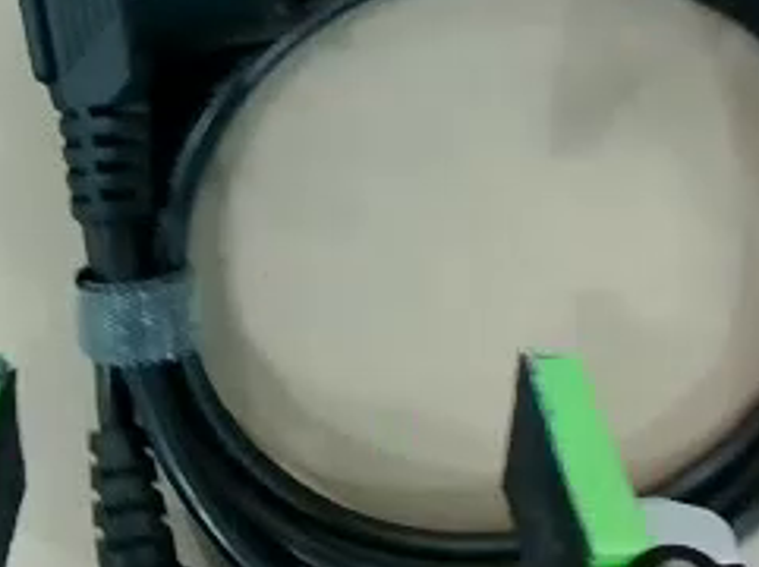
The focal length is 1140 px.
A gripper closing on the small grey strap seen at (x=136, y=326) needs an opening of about 1.8 centimeters.
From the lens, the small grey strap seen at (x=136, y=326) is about 17.5 centimeters away.
